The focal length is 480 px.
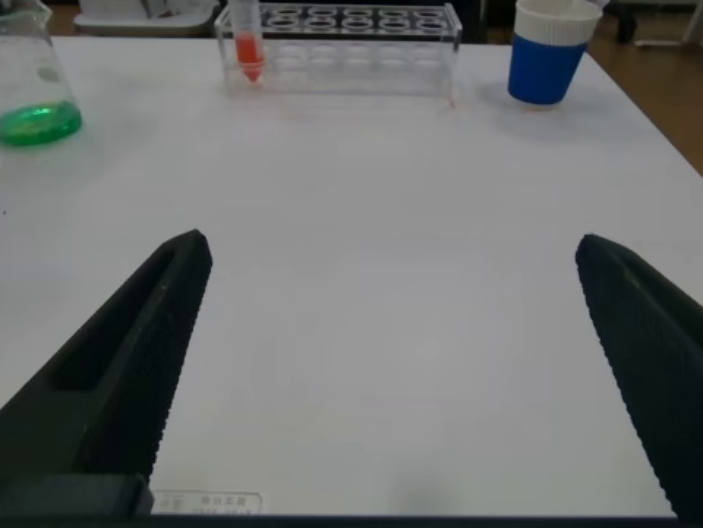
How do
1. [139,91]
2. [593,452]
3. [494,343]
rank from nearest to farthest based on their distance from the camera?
[593,452] < [494,343] < [139,91]

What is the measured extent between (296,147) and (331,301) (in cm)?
18.8

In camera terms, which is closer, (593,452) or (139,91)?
(593,452)

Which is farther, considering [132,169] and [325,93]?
[325,93]

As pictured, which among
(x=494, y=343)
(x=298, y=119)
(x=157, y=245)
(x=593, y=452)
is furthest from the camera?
(x=298, y=119)

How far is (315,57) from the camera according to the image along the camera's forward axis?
0.530 m

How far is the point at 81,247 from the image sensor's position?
333 millimetres

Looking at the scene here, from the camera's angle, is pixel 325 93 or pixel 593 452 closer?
pixel 593 452

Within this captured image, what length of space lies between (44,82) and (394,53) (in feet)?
1.123

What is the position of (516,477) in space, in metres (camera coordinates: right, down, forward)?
(0.078, 0.100, 0.220)

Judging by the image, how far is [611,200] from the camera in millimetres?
375

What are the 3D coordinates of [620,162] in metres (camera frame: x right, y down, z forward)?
(0.239, -0.090, 0.417)

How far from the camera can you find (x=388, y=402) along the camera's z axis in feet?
0.812

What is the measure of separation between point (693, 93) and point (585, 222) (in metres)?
2.455

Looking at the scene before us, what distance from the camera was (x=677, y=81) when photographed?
7.517 feet

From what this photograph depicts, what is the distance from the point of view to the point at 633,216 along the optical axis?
0.361 metres

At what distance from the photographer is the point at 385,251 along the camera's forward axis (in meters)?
0.332

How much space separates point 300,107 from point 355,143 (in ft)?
0.293

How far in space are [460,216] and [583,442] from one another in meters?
0.182

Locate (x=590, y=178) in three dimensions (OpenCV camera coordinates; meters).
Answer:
(0.203, -0.072, 0.398)

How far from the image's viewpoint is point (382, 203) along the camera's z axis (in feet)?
1.218

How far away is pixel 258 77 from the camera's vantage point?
509mm

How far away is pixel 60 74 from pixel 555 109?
1.563 feet
